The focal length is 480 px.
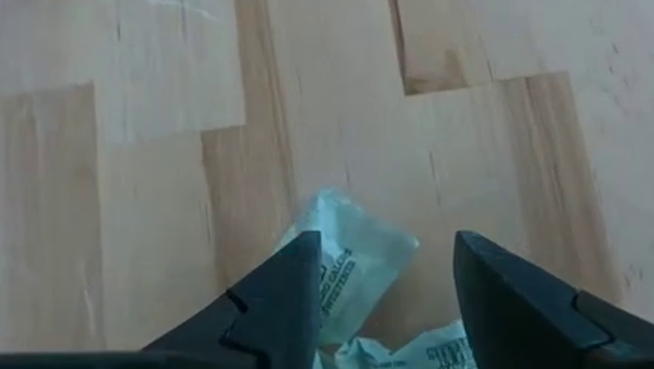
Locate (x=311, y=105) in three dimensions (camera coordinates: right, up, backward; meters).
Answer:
(-0.004, 0.021, -0.131)

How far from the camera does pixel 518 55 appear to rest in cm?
12.5

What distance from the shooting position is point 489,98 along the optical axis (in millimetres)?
124

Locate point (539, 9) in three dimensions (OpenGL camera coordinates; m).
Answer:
(0.058, 0.047, -0.126)

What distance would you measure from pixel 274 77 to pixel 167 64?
0.031 metres

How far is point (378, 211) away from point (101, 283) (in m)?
0.076

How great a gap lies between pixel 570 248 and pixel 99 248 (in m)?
0.122

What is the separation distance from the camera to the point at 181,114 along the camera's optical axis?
13.5cm

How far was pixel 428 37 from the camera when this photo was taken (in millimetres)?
129

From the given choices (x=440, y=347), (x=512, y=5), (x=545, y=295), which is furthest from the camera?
(x=512, y=5)

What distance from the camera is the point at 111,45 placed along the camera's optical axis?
0.142m

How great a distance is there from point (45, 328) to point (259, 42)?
9.6 cm

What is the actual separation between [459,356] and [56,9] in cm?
14.8

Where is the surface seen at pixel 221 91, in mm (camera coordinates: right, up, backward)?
(-29, 26, -135)

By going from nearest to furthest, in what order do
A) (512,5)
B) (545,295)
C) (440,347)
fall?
(545,295)
(440,347)
(512,5)

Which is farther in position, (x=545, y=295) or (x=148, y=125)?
(x=148, y=125)

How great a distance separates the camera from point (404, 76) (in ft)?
0.421

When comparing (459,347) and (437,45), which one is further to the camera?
(437,45)

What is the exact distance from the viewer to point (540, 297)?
7.3 centimetres

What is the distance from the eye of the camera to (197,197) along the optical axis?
13.1 centimetres

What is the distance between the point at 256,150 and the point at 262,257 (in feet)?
0.093

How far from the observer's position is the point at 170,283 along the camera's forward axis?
0.420 feet

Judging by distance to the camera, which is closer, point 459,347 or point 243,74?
point 459,347
